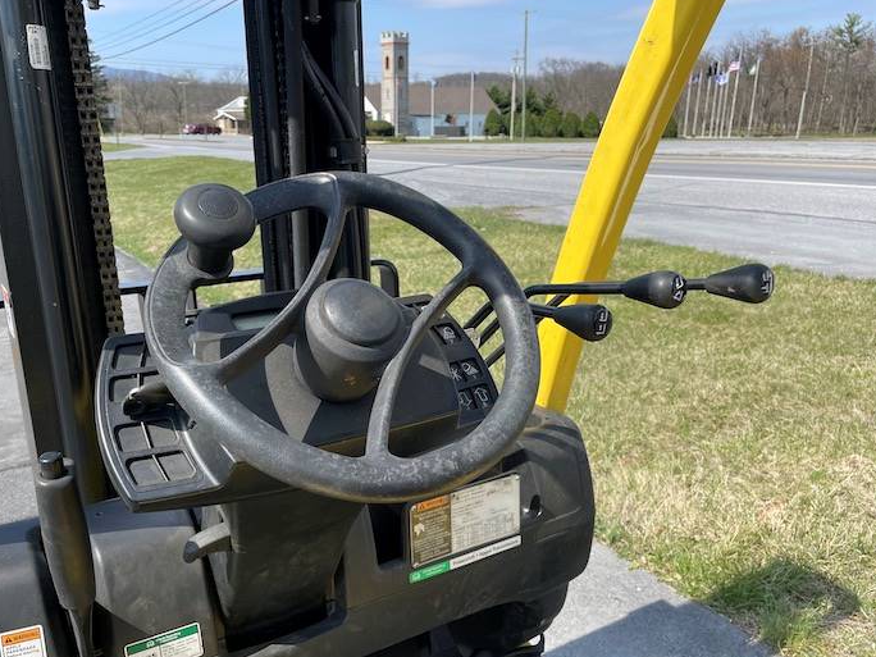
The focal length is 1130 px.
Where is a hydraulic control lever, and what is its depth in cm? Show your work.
Location: (739, 283)
Opposite edges: (687, 284), (775, 282)
Size in pixels = sqrt((775 - 687)^2 + (284 - 282)^2) = 88 px
Actual size: about 9.1 cm
Depth = focal length * actual size / size in pixels = 1130 * 9.1 / 88 = 116.9 cm
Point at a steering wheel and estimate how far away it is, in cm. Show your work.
Location: (286, 448)
Opposite edges: (155, 279), (532, 406)
Size in pixels = sqrt((532 - 155)^2 + (406 - 279)^2) = 398 px
Actual size: about 31.5 cm
Depth = focal length * actual size / size in pixels = 1130 * 31.5 / 398 = 89.4 cm
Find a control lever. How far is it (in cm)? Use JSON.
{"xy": [67, 552], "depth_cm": 92.7}
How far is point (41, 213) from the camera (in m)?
1.209
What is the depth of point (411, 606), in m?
1.148
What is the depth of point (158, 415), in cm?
100.4
